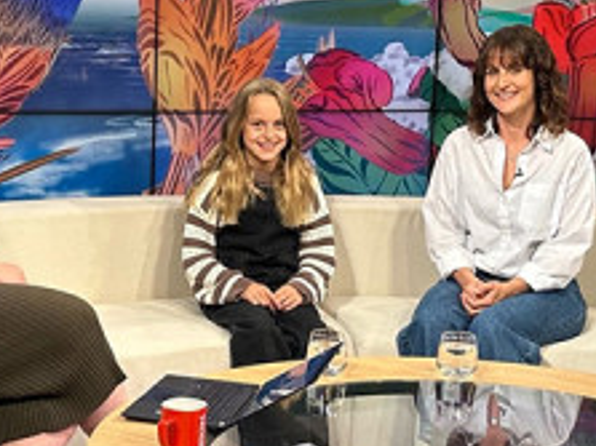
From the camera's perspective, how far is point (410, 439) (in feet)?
10.2

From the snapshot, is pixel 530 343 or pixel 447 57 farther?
pixel 447 57

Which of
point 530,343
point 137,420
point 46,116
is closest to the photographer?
point 137,420

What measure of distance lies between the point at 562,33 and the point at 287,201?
2.29m

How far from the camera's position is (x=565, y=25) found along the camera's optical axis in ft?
21.8

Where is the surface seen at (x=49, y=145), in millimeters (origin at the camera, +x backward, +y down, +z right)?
(-6485, -310, -1000)

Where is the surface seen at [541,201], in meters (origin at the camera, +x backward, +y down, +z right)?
(-4.94, -0.06, 0.75)

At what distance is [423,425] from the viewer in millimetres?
3202

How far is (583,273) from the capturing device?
529 centimetres

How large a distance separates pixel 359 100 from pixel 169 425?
14.1 feet

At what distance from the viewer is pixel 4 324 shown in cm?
376

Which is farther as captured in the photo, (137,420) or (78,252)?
(78,252)

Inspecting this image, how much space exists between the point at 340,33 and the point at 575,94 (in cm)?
103

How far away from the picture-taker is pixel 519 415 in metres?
3.27

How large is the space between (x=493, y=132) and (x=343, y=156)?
197 centimetres

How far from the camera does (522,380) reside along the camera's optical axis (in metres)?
3.56

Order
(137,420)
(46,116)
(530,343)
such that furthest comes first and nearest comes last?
(46,116)
(530,343)
(137,420)

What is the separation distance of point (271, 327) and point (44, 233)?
745mm

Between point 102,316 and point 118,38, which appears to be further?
point 118,38

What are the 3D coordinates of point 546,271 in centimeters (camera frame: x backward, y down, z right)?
(-488, 15, 75)

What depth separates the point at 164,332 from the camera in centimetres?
456

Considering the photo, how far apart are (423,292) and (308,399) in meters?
2.14

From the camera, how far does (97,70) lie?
6.52m
